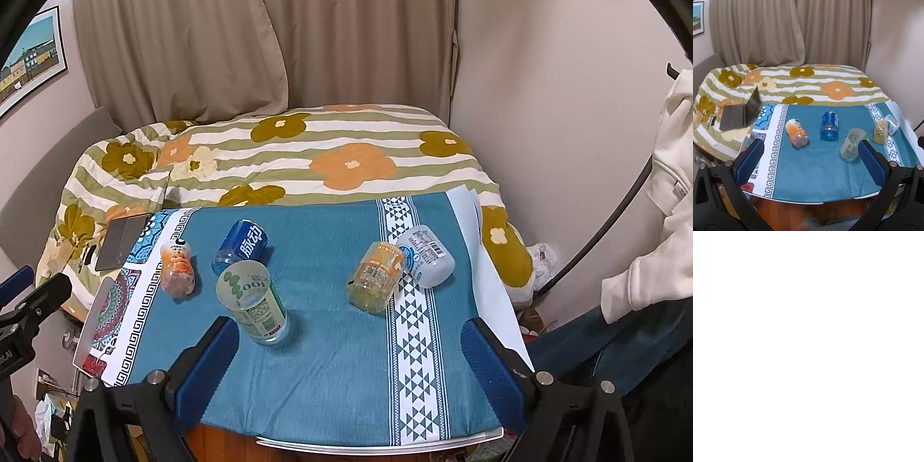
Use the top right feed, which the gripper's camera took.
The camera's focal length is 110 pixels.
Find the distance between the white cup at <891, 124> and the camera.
36.0 cm.

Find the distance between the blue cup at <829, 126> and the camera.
35.8 cm.

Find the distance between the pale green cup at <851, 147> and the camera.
26.9 cm.

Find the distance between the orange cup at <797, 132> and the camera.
34.5 cm.

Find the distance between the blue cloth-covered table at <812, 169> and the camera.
31.7 cm.

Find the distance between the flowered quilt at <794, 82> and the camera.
101.1 cm.

